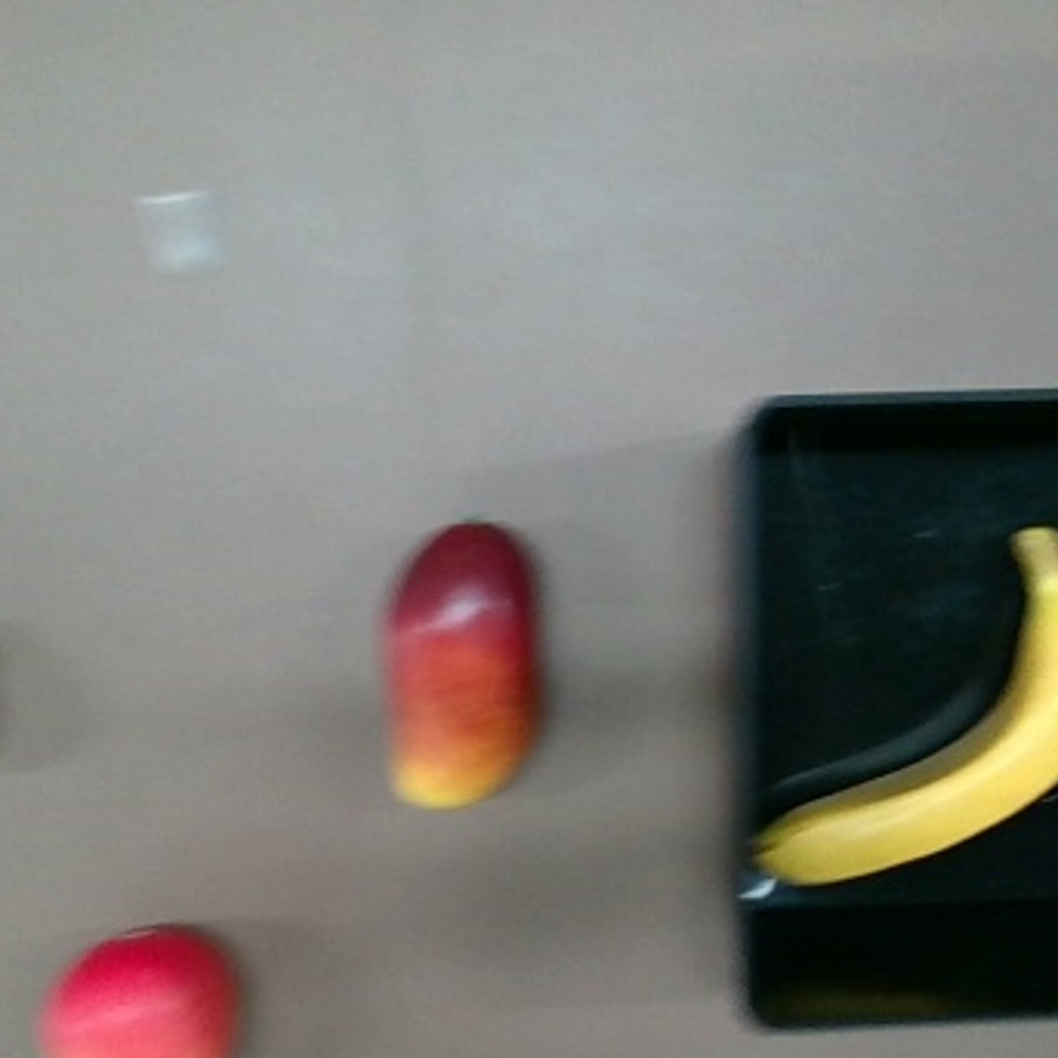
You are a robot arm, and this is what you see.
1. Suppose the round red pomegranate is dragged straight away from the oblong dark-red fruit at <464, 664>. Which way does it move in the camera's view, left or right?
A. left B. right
A
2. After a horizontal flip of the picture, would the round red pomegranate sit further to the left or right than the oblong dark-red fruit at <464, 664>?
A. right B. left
A
